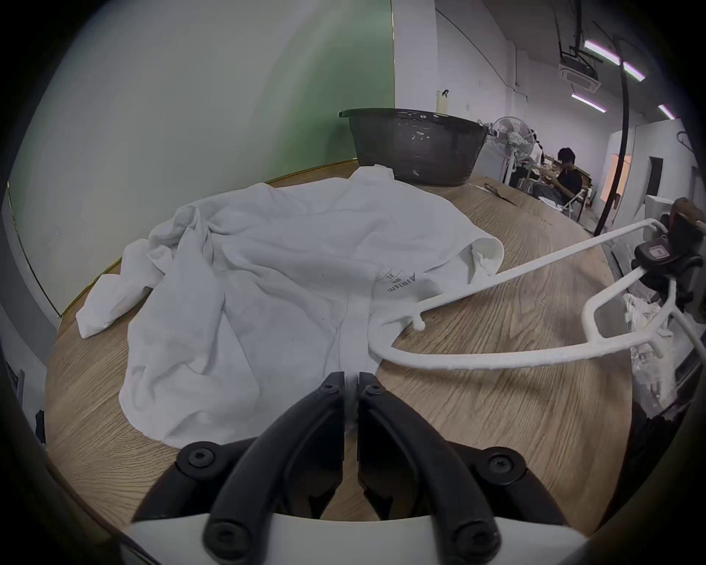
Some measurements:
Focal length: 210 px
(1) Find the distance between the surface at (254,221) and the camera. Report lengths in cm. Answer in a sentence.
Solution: The camera is 22.1 cm from the surface at (254,221).
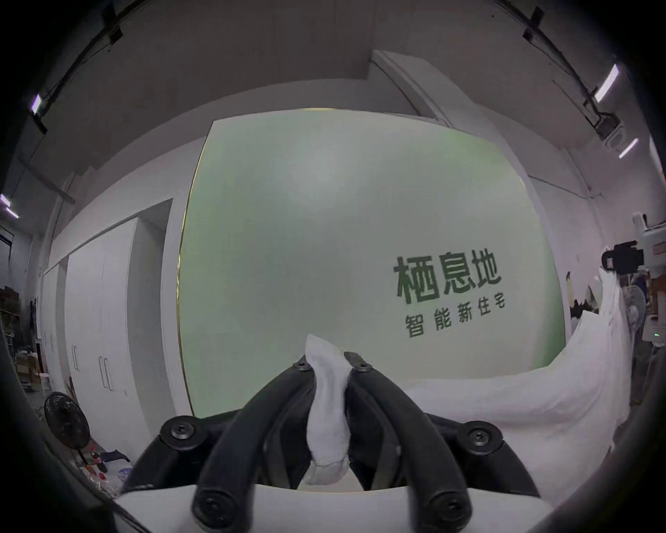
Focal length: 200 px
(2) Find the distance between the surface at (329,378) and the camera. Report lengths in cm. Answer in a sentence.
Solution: The camera is 9.3 cm from the surface at (329,378).
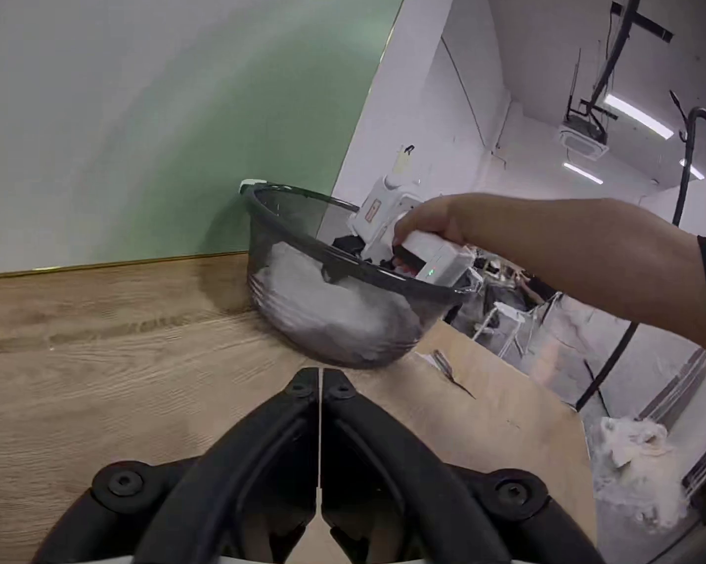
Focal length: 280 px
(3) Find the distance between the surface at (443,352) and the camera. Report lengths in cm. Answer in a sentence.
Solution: The camera is 49.3 cm from the surface at (443,352).
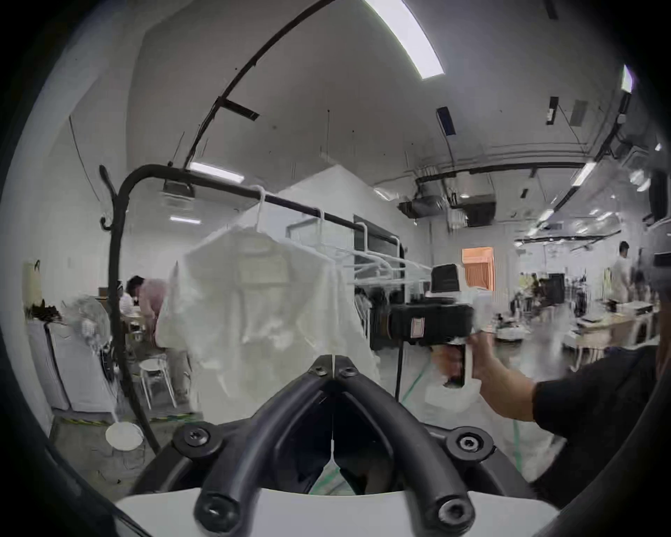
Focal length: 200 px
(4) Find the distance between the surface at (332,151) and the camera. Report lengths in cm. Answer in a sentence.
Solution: The camera is 518.8 cm from the surface at (332,151).
